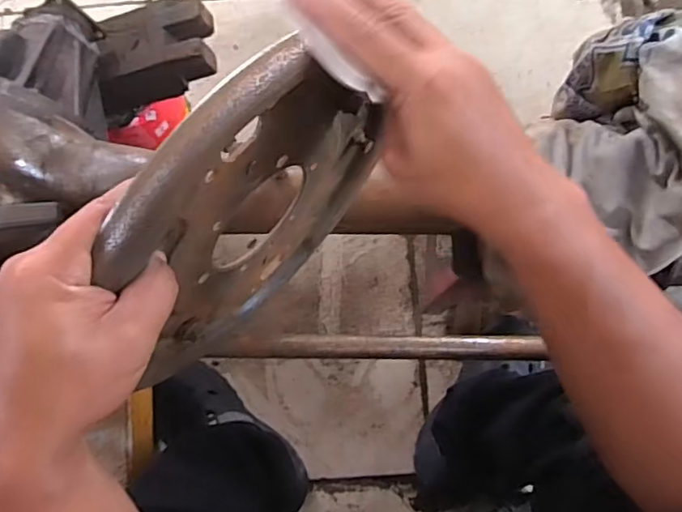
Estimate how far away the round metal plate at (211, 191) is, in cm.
38.4
